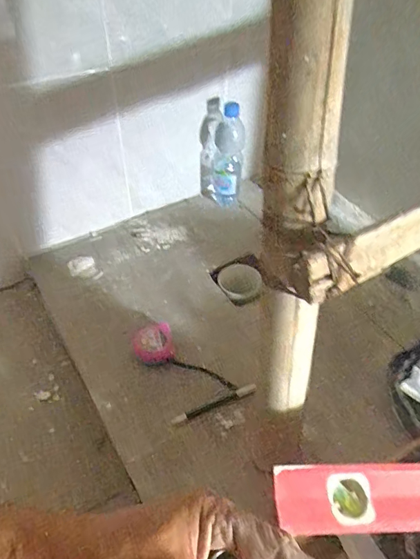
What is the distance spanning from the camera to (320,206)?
0.39 meters

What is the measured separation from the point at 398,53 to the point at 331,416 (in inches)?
26.74

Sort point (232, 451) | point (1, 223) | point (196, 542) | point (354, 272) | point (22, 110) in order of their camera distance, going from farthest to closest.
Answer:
point (1, 223) > point (22, 110) > point (232, 451) > point (354, 272) > point (196, 542)

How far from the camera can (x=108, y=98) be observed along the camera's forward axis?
84.4 cm

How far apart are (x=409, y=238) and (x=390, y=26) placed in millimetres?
536

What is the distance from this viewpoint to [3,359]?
776 millimetres

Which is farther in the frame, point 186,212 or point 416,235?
point 186,212

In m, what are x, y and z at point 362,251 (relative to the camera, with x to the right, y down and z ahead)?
(0.146, -0.027, 0.398)

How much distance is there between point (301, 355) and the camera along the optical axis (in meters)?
0.51

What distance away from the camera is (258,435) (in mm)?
623

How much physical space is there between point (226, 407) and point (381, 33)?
0.71m

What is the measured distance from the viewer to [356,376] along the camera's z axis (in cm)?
70.5

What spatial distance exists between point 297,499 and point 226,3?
0.98 meters

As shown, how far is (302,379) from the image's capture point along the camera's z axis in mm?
527

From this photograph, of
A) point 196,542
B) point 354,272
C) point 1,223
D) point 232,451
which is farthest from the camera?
point 1,223

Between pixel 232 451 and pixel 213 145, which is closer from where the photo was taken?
pixel 232 451

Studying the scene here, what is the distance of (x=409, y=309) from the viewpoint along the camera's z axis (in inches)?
31.01

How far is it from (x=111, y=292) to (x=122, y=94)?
407 millimetres

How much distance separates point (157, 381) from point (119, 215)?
17.58 inches

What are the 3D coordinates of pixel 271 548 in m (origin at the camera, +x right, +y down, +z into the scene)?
(0.034, 0.146, 0.225)

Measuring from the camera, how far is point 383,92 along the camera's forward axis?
2.753 feet

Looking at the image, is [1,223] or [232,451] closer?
[232,451]

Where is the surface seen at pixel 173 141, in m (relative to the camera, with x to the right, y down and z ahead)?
(-0.086, -0.319, 0.964)
